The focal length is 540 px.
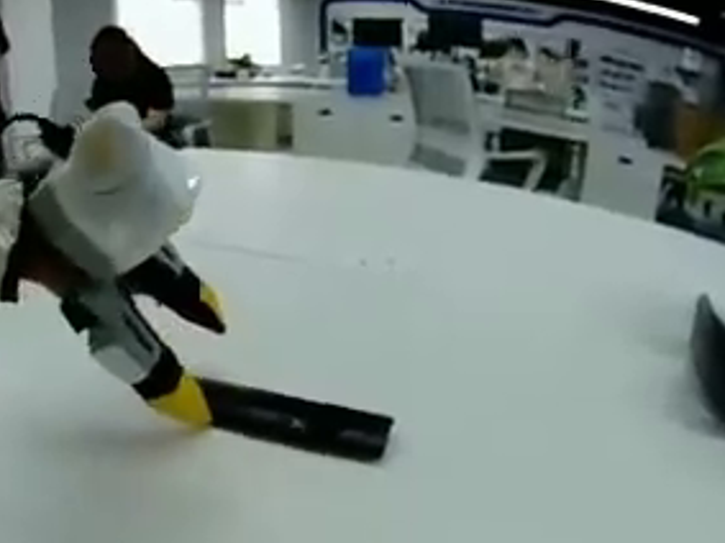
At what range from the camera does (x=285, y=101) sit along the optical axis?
2801mm

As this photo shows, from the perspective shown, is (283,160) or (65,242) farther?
(283,160)

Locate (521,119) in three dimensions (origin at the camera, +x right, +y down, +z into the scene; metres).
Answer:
(0.779, -0.734, 2.449)

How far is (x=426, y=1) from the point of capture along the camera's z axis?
16.307 feet

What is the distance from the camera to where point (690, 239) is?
913 millimetres

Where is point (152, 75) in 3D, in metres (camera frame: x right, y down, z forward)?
(-0.886, -0.905, 2.171)

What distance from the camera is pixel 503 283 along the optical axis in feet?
2.003

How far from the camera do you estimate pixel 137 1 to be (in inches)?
157.90

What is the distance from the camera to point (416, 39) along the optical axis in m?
4.748

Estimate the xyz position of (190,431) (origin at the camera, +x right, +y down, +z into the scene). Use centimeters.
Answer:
(-11.3, 10.7, 33.6)

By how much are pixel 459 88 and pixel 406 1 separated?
12.374 ft

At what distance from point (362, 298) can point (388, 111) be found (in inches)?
84.27

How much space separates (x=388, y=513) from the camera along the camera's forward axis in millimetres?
289

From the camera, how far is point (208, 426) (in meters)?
0.343

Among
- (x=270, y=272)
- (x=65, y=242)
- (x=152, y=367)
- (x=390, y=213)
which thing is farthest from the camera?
(x=390, y=213)

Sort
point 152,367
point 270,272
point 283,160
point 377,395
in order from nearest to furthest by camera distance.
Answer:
point 152,367
point 377,395
point 270,272
point 283,160

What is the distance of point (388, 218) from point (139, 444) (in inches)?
21.51

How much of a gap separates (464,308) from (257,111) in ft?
8.978

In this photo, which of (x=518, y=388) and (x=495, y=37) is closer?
(x=518, y=388)

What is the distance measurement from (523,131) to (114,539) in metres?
2.462

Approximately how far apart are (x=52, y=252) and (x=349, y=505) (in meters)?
0.219

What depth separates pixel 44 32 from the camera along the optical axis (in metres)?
2.872

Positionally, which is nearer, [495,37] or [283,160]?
[283,160]
